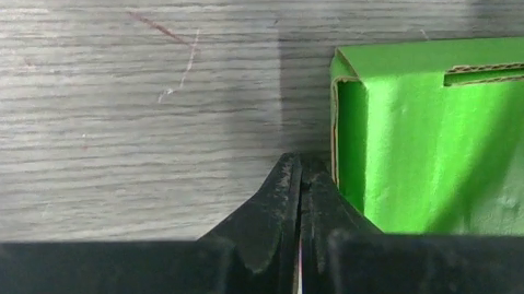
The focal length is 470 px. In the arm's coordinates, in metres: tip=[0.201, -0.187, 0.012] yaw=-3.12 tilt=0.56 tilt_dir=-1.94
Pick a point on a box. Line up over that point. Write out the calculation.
Box: pixel (472, 118)
Where the gripper would land: (297, 165)
Error right in the image ≈ 0.042 m
Error up in the image ≈ 0.022 m
Image right, in the arm's axes = (cos(yaw), sin(yaw)) = (cos(-3.12), sin(-3.12)) = (-1.000, -0.022)
Image up, in the arm's axes = (-sin(yaw), cos(yaw)) = (0.022, -1.000)
Move = error right · image right + error up · image up = 0.042 · (-1.000, -0.022) + 0.022 · (0.022, -1.000) = (-0.042, -0.023) m
Target = tip + move = (0.201, -0.187) + (-0.042, -0.023) = (0.159, -0.210) m
Length of the move = √((-0.042)² + (-0.023)²) = 0.048 m
Lined up before moving (within 0.02 m)? 0.048 ≥ 0.02, so no
